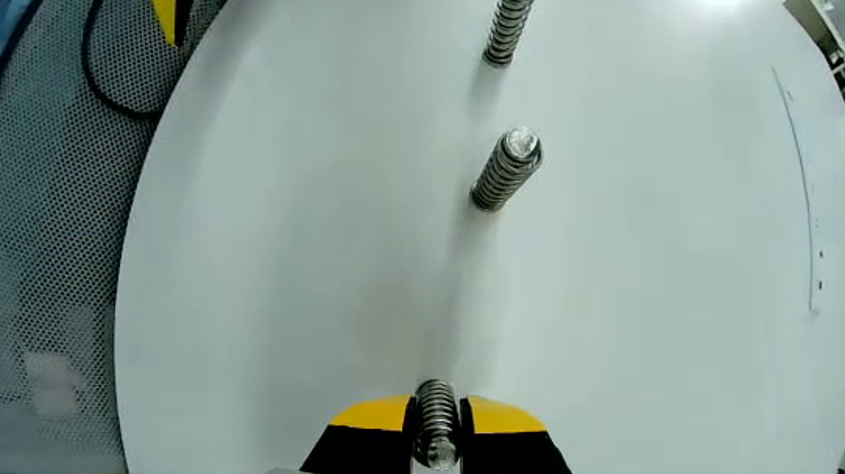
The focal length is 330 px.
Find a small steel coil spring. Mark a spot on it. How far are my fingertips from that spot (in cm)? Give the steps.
Where the fingertips would meet: pixel (439, 392), depth ≈ 12.5 cm
Small steel coil spring: pixel (516, 155), depth ≈ 9.6 cm
Ahead = object depth - fingertip depth = 9.6 - 12.5 = -2.9 cm
Right of the fingertips ≈ 2.2 cm
Down from the fingertips ≈ -8.8 cm
Total distance = sqrt(ahead^2 + right^2 + down^2) = sqrt((-2.9)^2 + 2.2^2 + (-8.8)^2) = 9.5 cm
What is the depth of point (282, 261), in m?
0.146
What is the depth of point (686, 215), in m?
0.156
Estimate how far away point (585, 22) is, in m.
0.174
